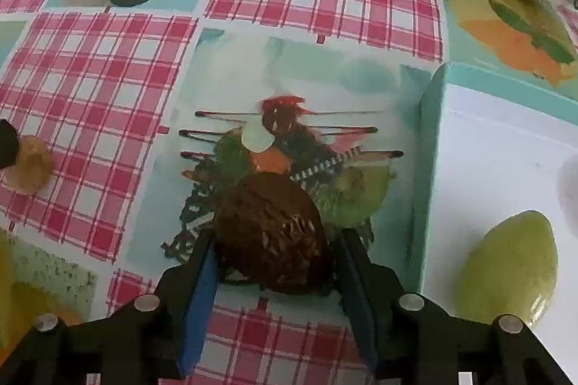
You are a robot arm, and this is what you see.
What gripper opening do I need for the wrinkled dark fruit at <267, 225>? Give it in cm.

3.5 cm.

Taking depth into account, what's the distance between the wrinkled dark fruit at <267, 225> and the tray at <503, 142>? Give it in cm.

11.8 cm.

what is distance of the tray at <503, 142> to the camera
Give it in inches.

5.4 in.

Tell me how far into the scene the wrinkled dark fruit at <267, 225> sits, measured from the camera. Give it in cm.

10.2 cm.

